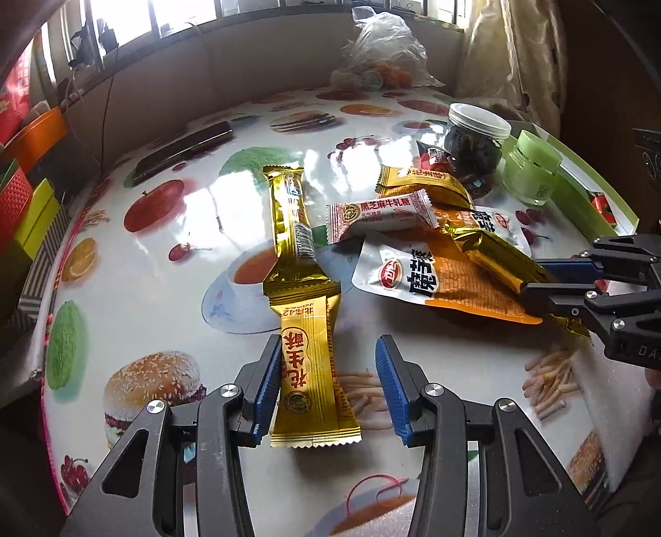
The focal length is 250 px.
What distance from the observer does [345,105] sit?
34.8 cm

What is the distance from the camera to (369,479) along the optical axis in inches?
3.51

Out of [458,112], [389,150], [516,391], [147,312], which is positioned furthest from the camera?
[389,150]

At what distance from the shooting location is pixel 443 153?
0.20m

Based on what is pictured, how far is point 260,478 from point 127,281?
17.7 cm

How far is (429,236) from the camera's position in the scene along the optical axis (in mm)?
159

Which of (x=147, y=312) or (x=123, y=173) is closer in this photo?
(x=147, y=312)

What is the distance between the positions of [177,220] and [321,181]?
0.446ft

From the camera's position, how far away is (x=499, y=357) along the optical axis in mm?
117

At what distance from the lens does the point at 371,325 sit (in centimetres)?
13.5

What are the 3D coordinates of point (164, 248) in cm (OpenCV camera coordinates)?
(-13.6, -2.4, 17.9)

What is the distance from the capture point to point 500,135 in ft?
0.57

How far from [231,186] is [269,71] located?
41.2cm

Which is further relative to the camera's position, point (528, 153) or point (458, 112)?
point (458, 112)

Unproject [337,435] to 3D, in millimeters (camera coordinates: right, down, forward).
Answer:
(4, 65, 90)

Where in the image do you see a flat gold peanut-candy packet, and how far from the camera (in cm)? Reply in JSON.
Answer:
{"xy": [310, 372], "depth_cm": 10.3}

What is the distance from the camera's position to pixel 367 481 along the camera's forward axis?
0.09 meters

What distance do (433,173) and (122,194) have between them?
1.237 ft

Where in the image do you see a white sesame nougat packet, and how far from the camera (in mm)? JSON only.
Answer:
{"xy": [380, 217], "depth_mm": 158}
